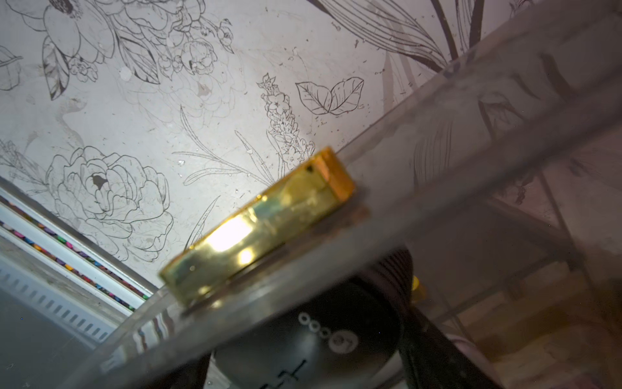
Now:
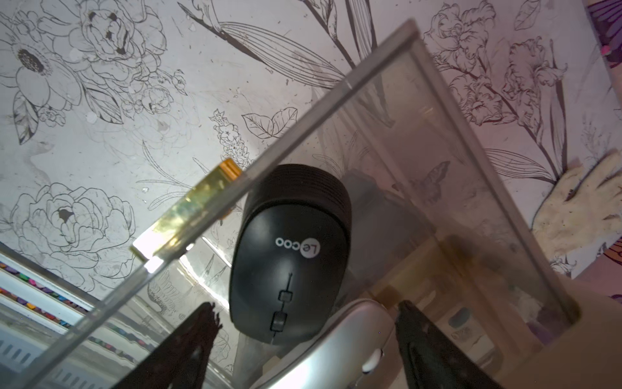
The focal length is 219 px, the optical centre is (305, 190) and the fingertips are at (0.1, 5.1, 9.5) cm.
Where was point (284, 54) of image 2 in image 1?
[357, 5]
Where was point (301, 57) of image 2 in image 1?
[379, 10]
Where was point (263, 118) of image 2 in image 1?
[320, 89]
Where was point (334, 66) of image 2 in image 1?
[420, 26]
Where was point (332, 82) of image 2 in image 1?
[414, 47]
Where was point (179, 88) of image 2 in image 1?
[225, 43]
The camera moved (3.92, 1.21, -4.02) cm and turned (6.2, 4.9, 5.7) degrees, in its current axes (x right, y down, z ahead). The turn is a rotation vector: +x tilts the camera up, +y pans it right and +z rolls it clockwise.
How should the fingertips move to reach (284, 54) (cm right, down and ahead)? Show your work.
In image 1: (357, 5)
Lens distortion: small
With the camera's turn undone = (357, 5) rotated by (-6.2, -4.9, -5.7) degrees = (319, 41)
Shift in x = 319 - 284 = 35 px
Pixels from centre = 319 - 305 = 14 px
Depth = (focal length * move right - pixels from centre * move ahead) / shift = (219 * 3.92 - 14 * (-4.02)) / 35 = (858.48 - (-56.28)) / 35 = 914.76 / 35 = 26.1 cm
Right of the camera: about -2.6 cm
Down from the camera: about -15.1 cm
Offset = (right, down, depth) - fingertips = (-2.6, -15.1, 26.1) - (0.1, 5.1, 9.5) = (-2.7, -20.2, 16.6) cm
Between the fingers? no
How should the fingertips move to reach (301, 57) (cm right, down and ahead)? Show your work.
In image 1: (379, 10)
Lens distortion: small
With the camera's turn undone = (379, 10) rotated by (-6.2, -4.9, -5.7) degrees = (339, 45)
Shift in x = 339 - 301 = 38 px
Pixels from centre = 339 - 305 = 34 px
Depth = (focal length * move right - pixels from centre * move ahead) / shift = (219 * 3.92 - 34 * (-4.02)) / 38 = (858.48 - (-136.68)) / 38 = 995.16 / 38 = 26.2 cm
Right of the camera: about -0.5 cm
Down from the camera: about -14.8 cm
Offset = (right, down, depth) - fingertips = (-0.5, -14.8, 26.2) - (0.1, 5.1, 9.5) = (-0.6, -19.9, 16.7) cm
Between the fingers? no
